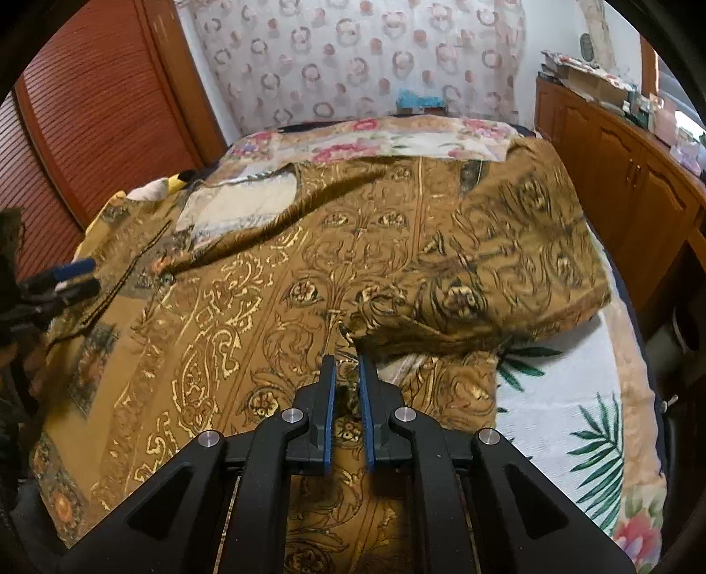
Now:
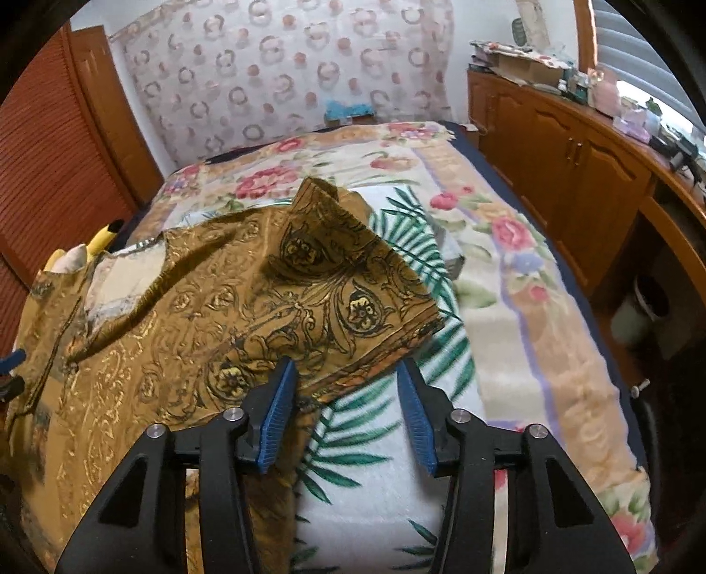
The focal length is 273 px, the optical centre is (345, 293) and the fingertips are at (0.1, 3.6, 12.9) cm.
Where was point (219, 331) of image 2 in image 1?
[397, 245]
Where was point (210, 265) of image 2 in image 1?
[365, 194]
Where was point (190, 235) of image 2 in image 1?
[331, 168]
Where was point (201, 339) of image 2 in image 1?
[375, 249]
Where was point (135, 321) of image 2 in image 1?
[269, 234]
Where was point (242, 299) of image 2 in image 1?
[416, 222]
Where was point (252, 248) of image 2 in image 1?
[407, 187]
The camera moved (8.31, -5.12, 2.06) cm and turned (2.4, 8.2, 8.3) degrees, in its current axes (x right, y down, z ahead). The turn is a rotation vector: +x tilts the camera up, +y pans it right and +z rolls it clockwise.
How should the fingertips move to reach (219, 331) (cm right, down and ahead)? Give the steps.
Match in image 1: (397, 245)
Lens distortion: too large to triangulate
Estimated depth: about 15.4 cm
Right of the camera: about -7.8 cm
Down from the camera: about 2.4 cm
Offset = (right, down, depth) - fingertips = (-7.8, 2.4, 15.4) - (0.1, 3.6, 12.9) = (-7.9, -1.2, 2.5) cm
If I closed now, would that point be between the fingertips? no
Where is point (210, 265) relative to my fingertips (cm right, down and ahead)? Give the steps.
Match in image 1: (365, 194)
Lens distortion: too large to triangulate
Estimated depth: about 20.2 cm
Right of the camera: about -11.0 cm
Down from the camera: about -2.2 cm
Offset = (right, down, depth) - fingertips = (-11.0, -2.2, 20.2) - (0.1, 3.6, 12.9) = (-11.1, -5.8, 7.3) cm
If I closed now, would that point be between the fingertips? no
